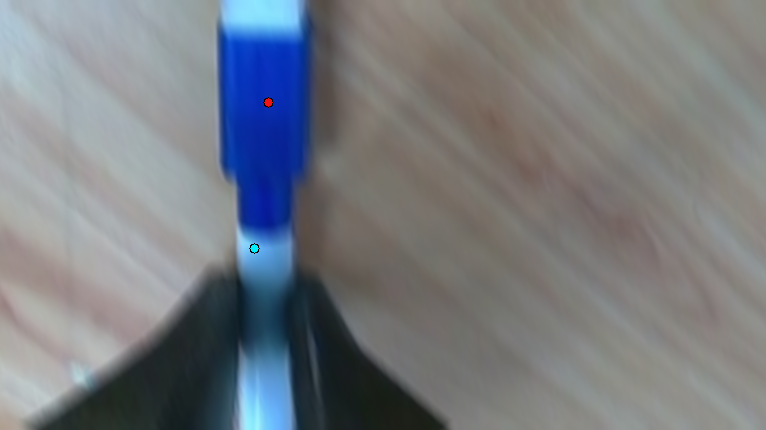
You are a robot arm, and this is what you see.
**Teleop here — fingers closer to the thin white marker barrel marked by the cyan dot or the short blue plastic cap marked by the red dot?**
thin white marker barrel

